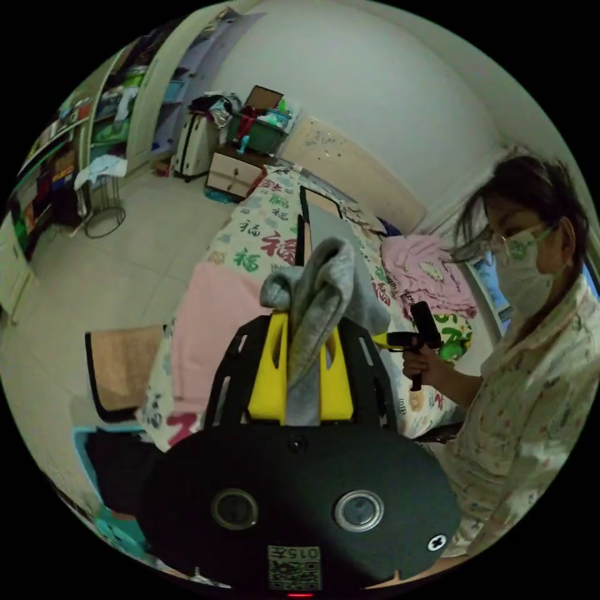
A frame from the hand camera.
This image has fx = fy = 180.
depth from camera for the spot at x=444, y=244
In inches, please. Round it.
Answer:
72 inches
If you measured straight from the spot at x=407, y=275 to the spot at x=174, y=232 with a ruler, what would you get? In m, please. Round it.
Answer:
2.28 meters
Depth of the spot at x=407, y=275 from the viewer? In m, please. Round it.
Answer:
1.48 meters
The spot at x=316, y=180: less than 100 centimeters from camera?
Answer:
No
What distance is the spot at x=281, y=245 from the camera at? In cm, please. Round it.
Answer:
101 centimeters
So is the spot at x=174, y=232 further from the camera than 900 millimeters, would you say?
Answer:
Yes
